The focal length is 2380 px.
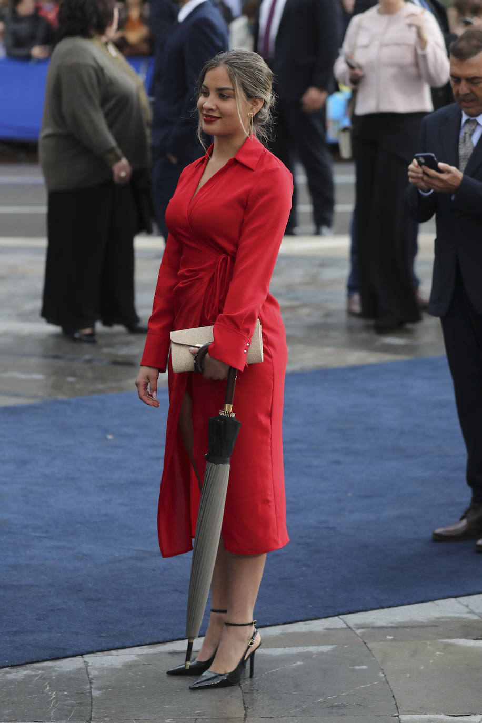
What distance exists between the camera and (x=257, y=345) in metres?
6.83

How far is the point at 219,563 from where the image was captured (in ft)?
24.1

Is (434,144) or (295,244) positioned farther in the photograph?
(295,244)

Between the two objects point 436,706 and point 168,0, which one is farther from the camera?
point 168,0

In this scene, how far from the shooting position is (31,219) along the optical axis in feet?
90.5

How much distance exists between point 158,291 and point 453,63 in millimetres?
2152

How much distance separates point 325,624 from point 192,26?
835 centimetres

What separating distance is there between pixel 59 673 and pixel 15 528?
2475 millimetres

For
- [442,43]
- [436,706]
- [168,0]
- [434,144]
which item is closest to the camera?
[436,706]

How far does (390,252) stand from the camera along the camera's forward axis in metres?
16.6

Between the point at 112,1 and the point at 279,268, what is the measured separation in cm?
707

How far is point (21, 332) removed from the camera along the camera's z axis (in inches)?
669

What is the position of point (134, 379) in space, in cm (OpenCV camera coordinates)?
(-64, 11, 1445)

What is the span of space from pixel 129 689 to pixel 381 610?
4.95 feet

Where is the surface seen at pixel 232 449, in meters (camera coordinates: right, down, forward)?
(-0.02, 0.25, 6.74)

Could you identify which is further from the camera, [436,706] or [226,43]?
[226,43]

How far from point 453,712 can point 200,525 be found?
0.89m

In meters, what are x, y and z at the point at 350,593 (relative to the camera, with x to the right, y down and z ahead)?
(0.39, 0.83, 8.52)

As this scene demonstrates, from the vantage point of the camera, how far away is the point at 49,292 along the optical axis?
16.2m

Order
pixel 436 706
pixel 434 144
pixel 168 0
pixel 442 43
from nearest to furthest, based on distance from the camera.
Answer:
pixel 436 706, pixel 434 144, pixel 442 43, pixel 168 0

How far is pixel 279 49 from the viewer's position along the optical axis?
2283 cm

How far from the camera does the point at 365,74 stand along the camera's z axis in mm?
16109

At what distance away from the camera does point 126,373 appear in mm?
14750
